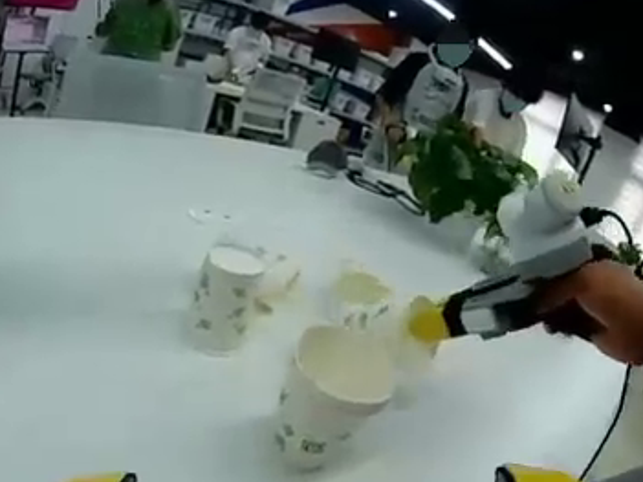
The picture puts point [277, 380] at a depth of 33.8 centimetres.
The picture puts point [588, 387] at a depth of 55.1 centimetres.
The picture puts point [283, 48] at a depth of 485.1 centimetres.
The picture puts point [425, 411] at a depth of 36.6 centimetres.
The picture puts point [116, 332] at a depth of 31.3 centimetres.
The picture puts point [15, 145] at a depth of 60.8 centimetres.
